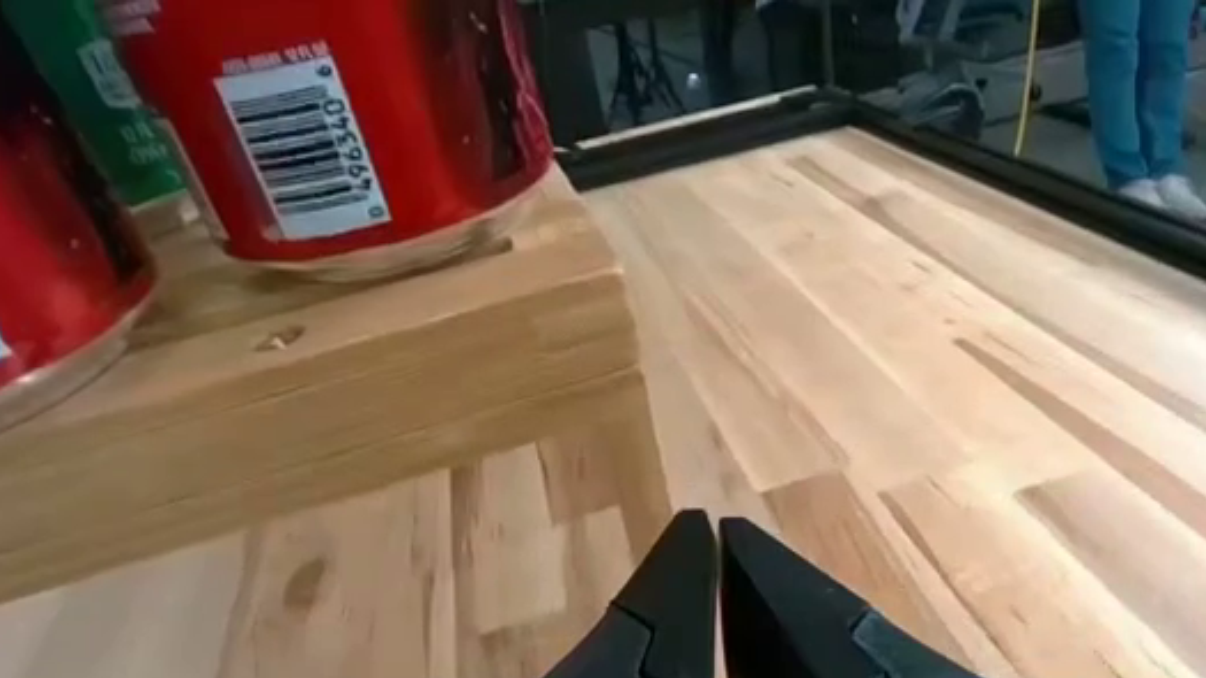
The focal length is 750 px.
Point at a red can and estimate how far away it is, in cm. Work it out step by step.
Location: (361, 116)
Edge pixels: (175, 139), (550, 139)
Size in pixels = 550 − 175 = 375 px
Actual size ≈ 5.9 cm
Depth = focal length × actual size ÷ size in pixels = 750 × 5.9 ÷ 375 = 11.8 cm
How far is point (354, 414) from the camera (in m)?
0.115
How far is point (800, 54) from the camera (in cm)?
256.9
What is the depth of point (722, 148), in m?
0.725
